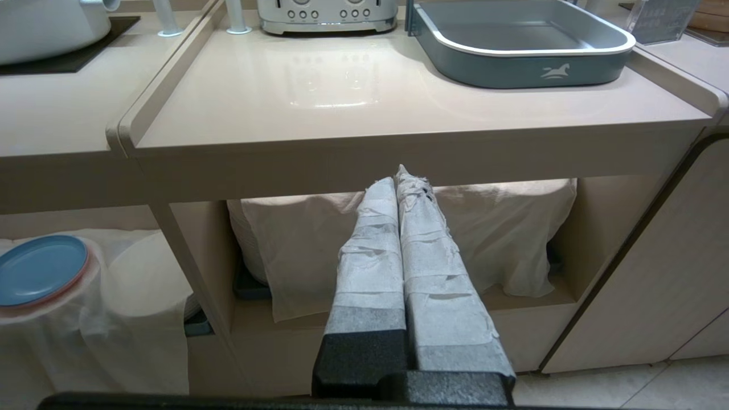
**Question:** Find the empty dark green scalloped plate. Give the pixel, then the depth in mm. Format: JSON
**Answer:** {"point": null, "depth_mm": null}

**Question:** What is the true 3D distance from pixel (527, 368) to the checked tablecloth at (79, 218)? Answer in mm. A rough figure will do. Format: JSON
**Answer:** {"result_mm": null}

**Question:** Find a blue plate and give the pixel. Format: JSON
**Answer:** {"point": [40, 267]}

